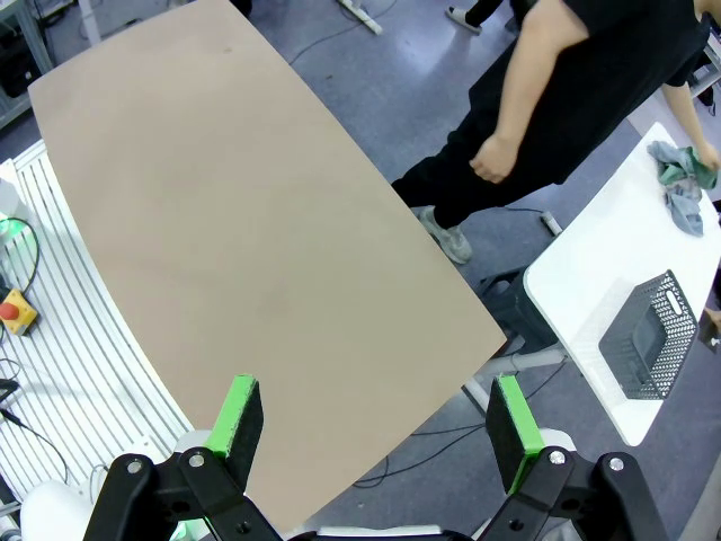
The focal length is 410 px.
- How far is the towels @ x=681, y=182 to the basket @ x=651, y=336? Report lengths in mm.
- It's about 649 mm.
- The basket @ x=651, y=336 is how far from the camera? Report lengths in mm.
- It's about 982 mm away.
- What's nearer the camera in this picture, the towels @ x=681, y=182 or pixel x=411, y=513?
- The towels @ x=681, y=182 is nearer the lens.
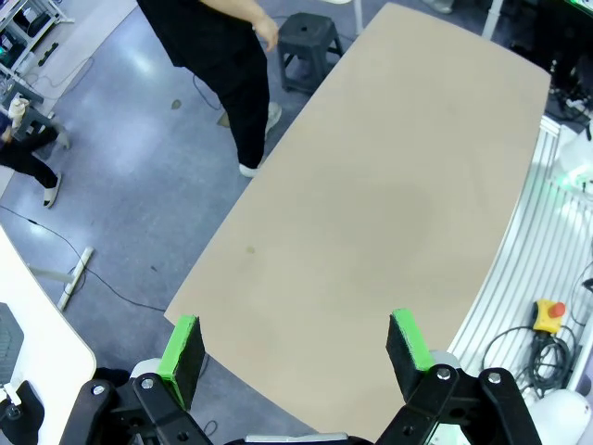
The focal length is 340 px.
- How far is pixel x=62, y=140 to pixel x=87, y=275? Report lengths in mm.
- It's about 1214 mm.
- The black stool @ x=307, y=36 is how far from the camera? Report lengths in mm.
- It's about 1550 mm away.
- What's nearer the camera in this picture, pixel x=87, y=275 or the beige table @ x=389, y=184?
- The beige table @ x=389, y=184 is nearer the lens.
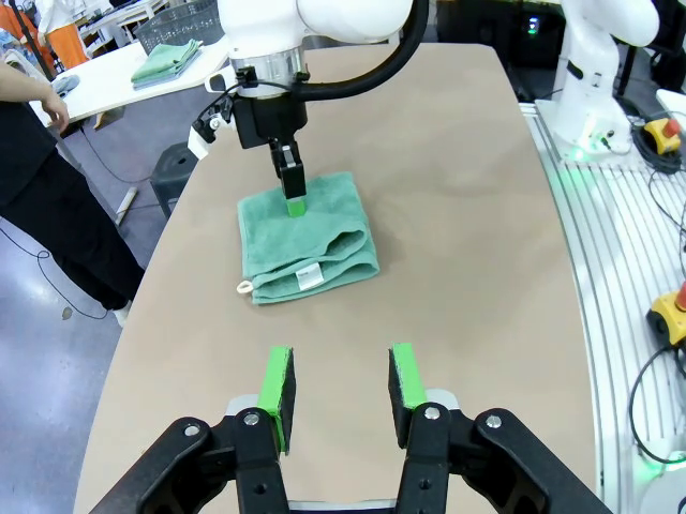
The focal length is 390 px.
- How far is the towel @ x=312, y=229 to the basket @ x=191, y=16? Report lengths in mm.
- It's about 979 mm.
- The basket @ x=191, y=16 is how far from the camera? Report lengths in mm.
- It's about 980 mm away.
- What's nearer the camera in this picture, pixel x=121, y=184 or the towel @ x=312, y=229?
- The towel @ x=312, y=229 is nearer the lens.
